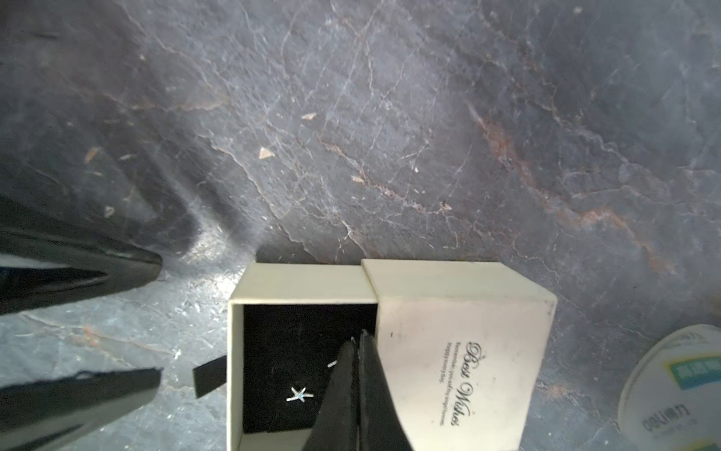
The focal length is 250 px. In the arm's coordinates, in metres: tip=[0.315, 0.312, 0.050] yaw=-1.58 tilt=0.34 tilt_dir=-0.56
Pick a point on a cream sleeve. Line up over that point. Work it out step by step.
Cream sleeve: at (460, 312)
Spot straight below the gripper: (343, 308)
Error right in the image ≈ 0.040 m
Error up in the image ≈ 0.016 m
Image right, in the arm's axes = (cos(yaw), sin(yaw)) = (cos(-1.58), sin(-1.58)) = (-0.009, -1.000)
Image up, in the arm's axes = (-sin(yaw), cos(yaw)) = (1.000, -0.009)
Move = error right * image right + error up * image up = 0.040 * (-0.009, -1.000) + 0.016 * (1.000, -0.009) = (0.016, -0.040) m
Goal = tip + move = (0.315, 0.312) + (0.016, -0.040) = (0.331, 0.272) m
Length of the move = sqrt(0.016^2 + (-0.040)^2) = 0.043 m
Lined up to begin with (within 0.02 m)? 0.043 >= 0.02, so no
